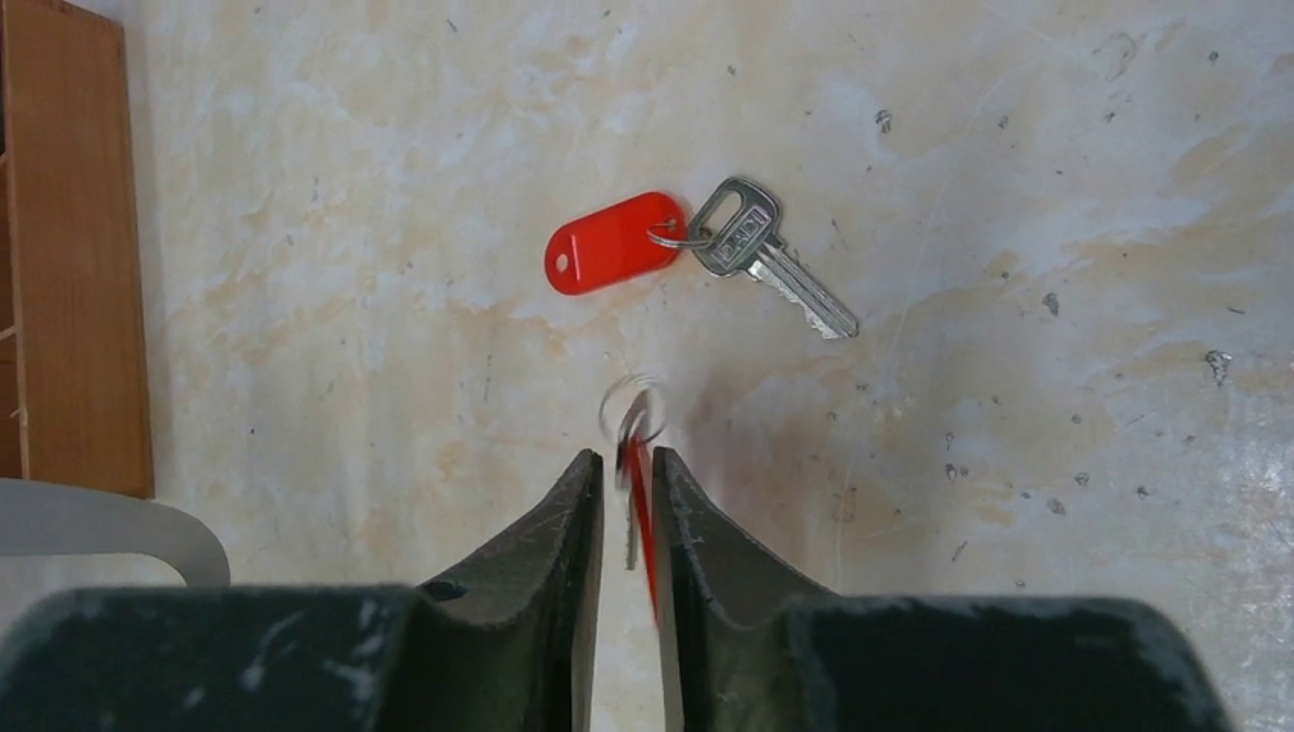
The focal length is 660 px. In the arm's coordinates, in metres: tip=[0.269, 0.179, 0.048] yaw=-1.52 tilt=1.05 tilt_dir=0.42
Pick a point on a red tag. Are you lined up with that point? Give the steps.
Red tag: at (614, 241)
Spot straight below the gripper: (700, 455)
Error right in the picture: about -0.024 m
Error up in the picture: about 0.061 m
Picture right, in the arm's axes = (cos(yaw), sin(yaw)) = (cos(-1.52), sin(-1.52)) = (0.051, -0.999)
Picture up, in the arm's axes = (-sin(yaw), cos(yaw)) = (0.999, 0.051)
Move = error right * picture right + error up * picture up = -0.024 * (0.051, -0.999) + 0.061 * (0.999, 0.051) = (0.060, 0.027) m
New position = tip + move = (0.269, 0.179) + (0.060, 0.027) = (0.329, 0.206) m
Distance to move = sqrt(0.060^2 + 0.027^2) = 0.066 m
Lined up (within 0.02 m)? 0.066 >= 0.02, so no
